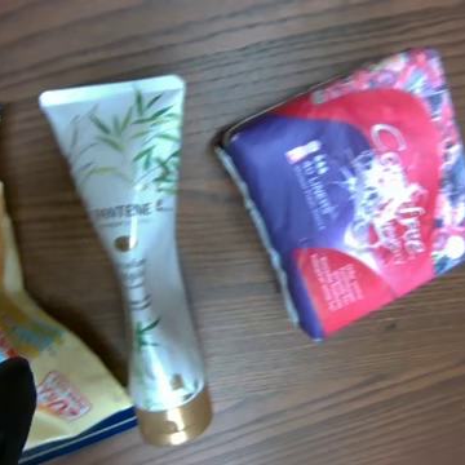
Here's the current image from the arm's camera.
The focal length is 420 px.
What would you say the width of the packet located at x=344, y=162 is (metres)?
approximately 0.12m
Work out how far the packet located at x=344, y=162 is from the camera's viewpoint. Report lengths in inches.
approximately 8in
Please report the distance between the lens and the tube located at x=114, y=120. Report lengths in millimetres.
approximately 220mm
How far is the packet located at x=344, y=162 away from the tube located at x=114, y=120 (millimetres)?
approximately 122mm
